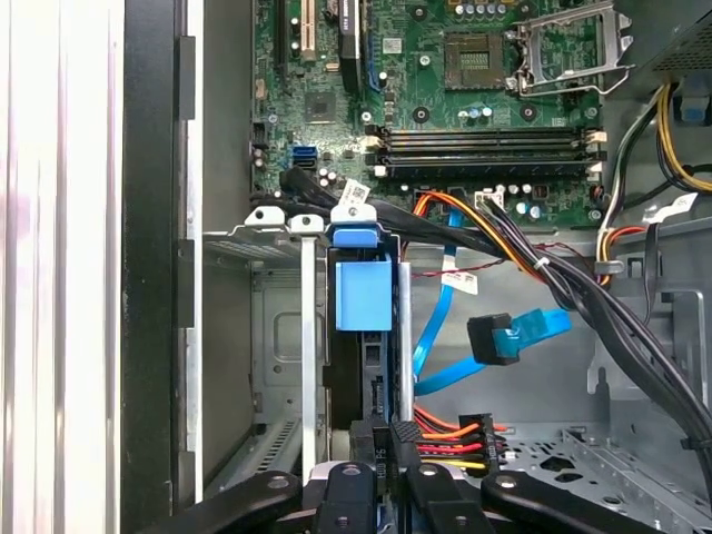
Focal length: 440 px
The camera sees pixel (596, 214) at a depth of 302 millimeters.
Looking at pixel (385, 455) and pixel (266, 125), what sits nearer the lens is pixel (385, 455).
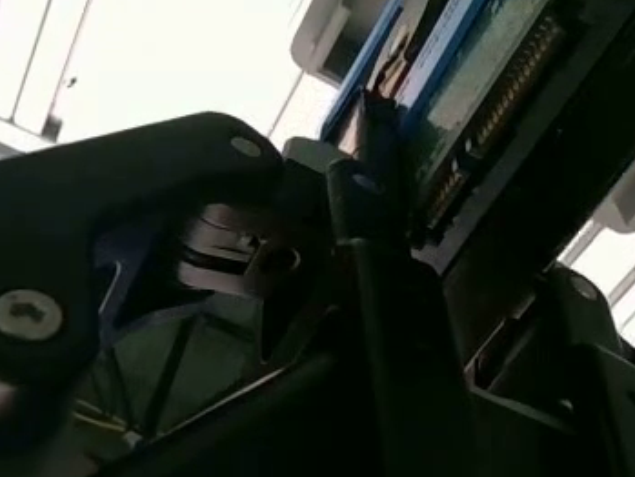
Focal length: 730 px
The camera sees pixel (364, 314) at a depth of 85 millimeters.
Looking at pixel (417, 408) and pixel (541, 350), what sits nearer the lens is pixel (417, 408).
